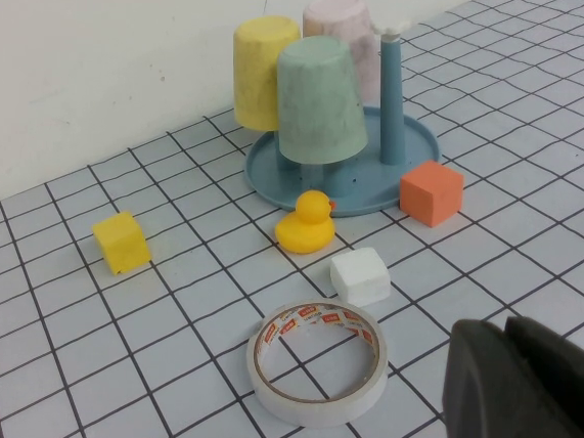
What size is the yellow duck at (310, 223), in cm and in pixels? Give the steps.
True size ≈ 5.3 cm
Endpoints: (289, 251), (330, 199)
Size in pixels = sqrt((330 - 289)^2 + (251 - 199)^2) = 66 px
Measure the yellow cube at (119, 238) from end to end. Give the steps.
True size ≈ 4.7 cm
Endpoints: (110, 217), (133, 267)
Size in pixels = sqrt((133 - 110)^2 + (267 - 217)^2) = 55 px
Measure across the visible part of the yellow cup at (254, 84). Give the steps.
True size ≈ 10.0 cm
Endpoints: (244, 126), (272, 16)
Size in pixels = sqrt((272 - 244)^2 + (126 - 16)^2) = 114 px
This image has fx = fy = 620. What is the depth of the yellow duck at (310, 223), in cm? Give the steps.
Distance = focal length * true size / size in pixels = 620 * 5.3 / 66 = 49.8 cm
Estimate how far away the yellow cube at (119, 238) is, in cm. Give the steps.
Distance = focal length * true size / size in pixels = 620 * 4.7 / 55 = 53.0 cm
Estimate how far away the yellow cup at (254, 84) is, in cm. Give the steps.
Distance = focal length * true size / size in pixels = 620 * 10.0 / 114 = 54.4 cm
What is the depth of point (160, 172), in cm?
64.9
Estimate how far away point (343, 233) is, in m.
0.525
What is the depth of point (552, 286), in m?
0.446
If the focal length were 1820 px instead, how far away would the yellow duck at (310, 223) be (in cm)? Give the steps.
Distance = focal length * true size / size in pixels = 1820 * 5.3 / 66 = 146.2 cm
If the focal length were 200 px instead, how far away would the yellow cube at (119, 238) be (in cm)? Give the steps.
Distance = focal length * true size / size in pixels = 200 * 4.7 / 55 = 17.1 cm
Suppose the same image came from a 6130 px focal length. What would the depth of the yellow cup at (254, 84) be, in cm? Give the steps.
Distance = focal length * true size / size in pixels = 6130 * 10.0 / 114 = 537.7 cm
